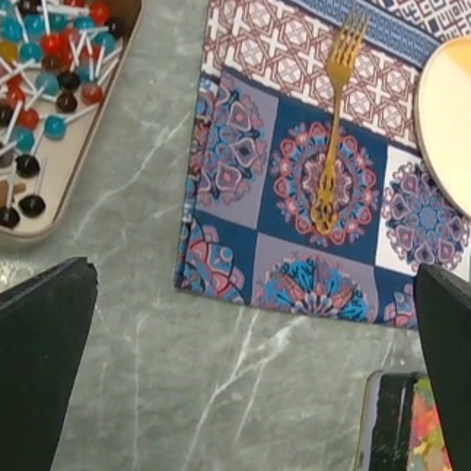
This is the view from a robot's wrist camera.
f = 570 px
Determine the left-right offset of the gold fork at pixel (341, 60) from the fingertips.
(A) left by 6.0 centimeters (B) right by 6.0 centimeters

B

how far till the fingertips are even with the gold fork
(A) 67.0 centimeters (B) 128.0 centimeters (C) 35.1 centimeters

C

